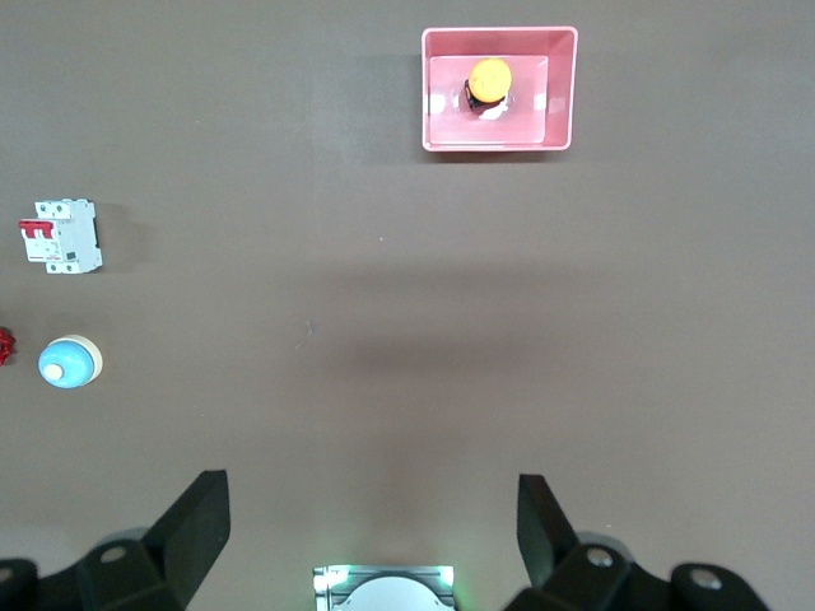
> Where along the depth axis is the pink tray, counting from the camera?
Roughly 532 millimetres.
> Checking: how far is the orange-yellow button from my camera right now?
That's 449 millimetres.
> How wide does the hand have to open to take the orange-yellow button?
38 millimetres, roughly.
